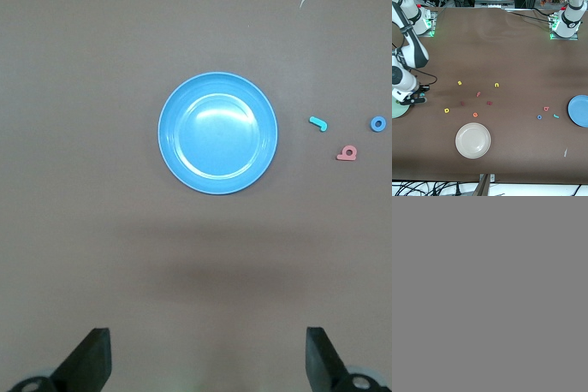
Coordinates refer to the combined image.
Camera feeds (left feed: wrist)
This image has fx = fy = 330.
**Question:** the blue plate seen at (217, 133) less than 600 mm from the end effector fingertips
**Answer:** Yep

